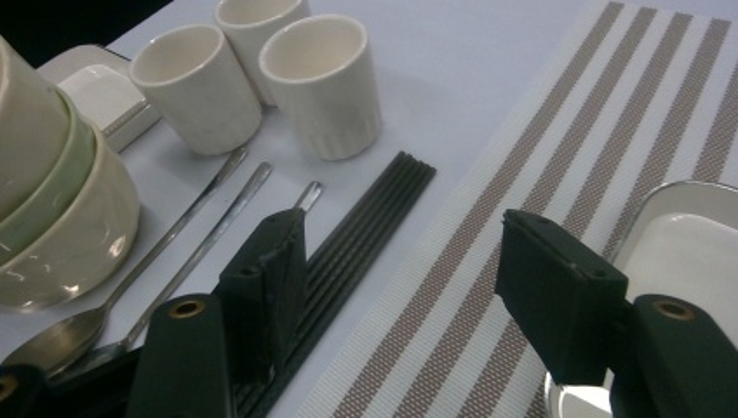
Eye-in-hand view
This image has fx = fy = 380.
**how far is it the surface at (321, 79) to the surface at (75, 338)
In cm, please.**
~19.5 centimeters

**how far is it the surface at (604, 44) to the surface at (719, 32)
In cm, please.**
~7.2 centimeters

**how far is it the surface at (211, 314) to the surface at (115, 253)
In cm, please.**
~19.5 centimeters

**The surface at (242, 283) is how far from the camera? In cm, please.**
The camera is 6.8 centimeters from the surface at (242, 283).

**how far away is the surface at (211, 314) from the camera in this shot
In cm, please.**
Somewhere near 6.5 centimeters.

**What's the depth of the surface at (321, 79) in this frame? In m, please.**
Maybe 0.196 meters.

